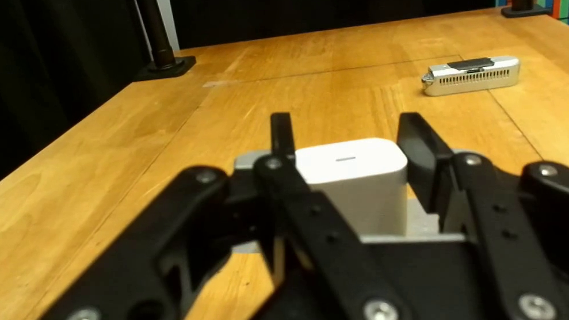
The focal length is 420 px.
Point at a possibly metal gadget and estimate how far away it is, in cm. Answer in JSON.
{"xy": [466, 76], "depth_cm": 40.7}
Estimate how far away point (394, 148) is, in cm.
16.2
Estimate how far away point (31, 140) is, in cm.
57.6
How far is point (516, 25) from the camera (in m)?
0.593
